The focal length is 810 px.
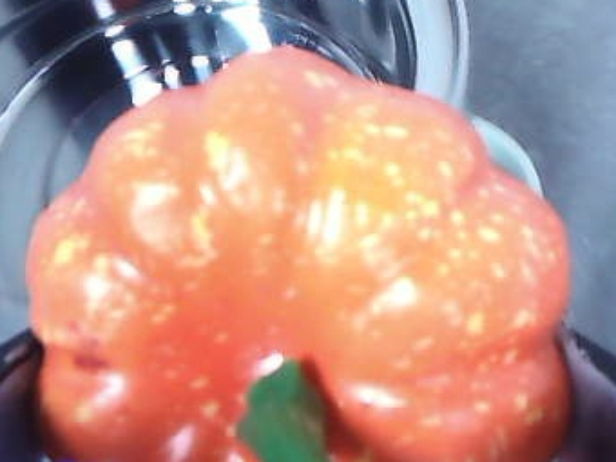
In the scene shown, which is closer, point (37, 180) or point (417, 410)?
point (417, 410)

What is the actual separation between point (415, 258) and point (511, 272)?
1.3 cm

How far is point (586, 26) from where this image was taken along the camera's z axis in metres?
0.46

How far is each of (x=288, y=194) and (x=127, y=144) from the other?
24 millimetres

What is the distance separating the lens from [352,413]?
0.11 metres

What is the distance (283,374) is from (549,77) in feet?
1.23

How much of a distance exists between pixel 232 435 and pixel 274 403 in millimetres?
20

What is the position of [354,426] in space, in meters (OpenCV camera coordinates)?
(0.006, 0.026, 0.109)

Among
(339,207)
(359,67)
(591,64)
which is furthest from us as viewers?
(591,64)

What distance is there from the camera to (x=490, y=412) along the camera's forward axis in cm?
10.9

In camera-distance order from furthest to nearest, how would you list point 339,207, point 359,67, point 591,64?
point 591,64, point 359,67, point 339,207

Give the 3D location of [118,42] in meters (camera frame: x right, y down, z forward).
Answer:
(-0.095, -0.095, 0.405)

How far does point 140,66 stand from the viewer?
41.4 centimetres

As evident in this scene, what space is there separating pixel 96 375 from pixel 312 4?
11.52 inches

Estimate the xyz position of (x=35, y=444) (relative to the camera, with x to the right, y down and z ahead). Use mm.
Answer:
(-42, 33, 128)

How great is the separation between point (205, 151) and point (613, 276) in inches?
12.57

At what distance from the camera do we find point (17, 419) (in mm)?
118

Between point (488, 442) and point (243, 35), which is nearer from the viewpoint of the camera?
point (488, 442)

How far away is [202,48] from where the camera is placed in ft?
1.34

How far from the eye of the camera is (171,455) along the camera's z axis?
11.4 cm

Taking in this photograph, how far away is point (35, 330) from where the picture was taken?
11.8 centimetres

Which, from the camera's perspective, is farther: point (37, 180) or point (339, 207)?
point (37, 180)

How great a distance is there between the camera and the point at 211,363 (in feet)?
0.36
